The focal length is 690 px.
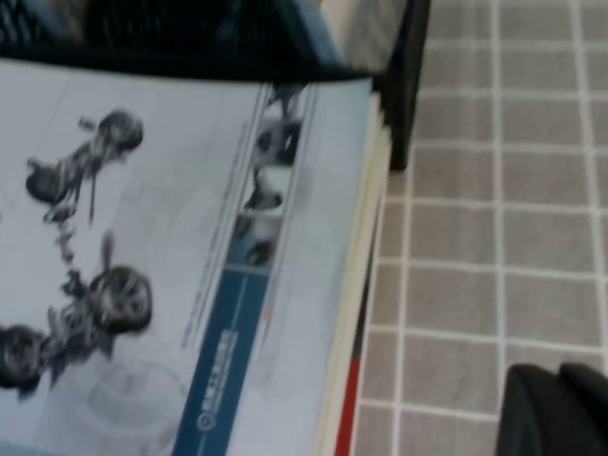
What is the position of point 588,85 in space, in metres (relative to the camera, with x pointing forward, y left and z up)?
(0.421, -0.168, 0.085)

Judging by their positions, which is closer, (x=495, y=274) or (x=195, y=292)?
(x=195, y=292)

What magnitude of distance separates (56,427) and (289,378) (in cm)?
10.1

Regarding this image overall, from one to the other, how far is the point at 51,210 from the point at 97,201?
0.075 feet

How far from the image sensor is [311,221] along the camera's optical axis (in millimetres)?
298

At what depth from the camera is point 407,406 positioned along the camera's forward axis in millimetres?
345

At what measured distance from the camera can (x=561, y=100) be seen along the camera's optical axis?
1.370 ft

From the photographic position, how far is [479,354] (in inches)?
13.87

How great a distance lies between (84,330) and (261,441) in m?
0.093

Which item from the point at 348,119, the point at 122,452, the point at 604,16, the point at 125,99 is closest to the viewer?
the point at 122,452

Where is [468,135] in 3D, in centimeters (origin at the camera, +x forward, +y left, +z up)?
(41.3, -9.7, 5.4)

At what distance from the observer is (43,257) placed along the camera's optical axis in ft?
1.038

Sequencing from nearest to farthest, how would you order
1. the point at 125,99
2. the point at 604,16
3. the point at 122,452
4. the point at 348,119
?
the point at 122,452 → the point at 348,119 → the point at 125,99 → the point at 604,16

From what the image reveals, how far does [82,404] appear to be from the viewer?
0.285m

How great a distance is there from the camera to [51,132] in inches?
13.63

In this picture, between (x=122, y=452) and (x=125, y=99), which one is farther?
(x=125, y=99)

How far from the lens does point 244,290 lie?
29.0 centimetres

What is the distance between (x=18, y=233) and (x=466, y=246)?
0.230 meters

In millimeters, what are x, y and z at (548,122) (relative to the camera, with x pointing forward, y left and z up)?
(411, -142, 62)

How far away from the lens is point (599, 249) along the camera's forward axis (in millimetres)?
371

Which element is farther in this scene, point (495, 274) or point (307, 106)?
point (495, 274)

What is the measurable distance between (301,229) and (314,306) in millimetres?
36

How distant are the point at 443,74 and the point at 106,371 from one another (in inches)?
10.78
